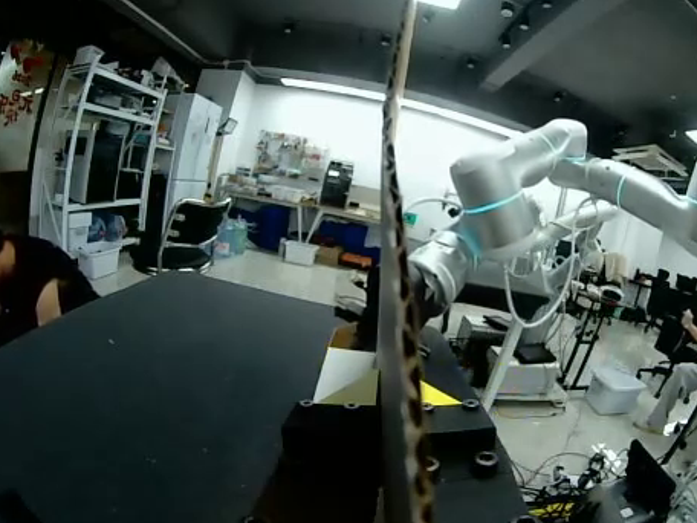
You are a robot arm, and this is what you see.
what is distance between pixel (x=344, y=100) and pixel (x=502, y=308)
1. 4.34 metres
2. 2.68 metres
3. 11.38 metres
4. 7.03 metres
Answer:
1
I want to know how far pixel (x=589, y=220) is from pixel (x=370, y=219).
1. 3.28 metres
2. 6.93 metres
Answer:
1
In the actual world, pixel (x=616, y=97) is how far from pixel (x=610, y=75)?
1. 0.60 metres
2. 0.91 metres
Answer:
1
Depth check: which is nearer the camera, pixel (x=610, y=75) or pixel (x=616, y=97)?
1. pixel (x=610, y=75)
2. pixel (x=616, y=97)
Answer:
1
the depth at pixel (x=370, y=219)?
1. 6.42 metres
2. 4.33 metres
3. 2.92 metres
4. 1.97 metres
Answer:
2
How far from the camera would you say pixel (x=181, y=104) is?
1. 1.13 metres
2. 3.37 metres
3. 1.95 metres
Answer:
2
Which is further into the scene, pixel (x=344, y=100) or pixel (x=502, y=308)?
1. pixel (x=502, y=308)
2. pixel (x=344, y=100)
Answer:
2
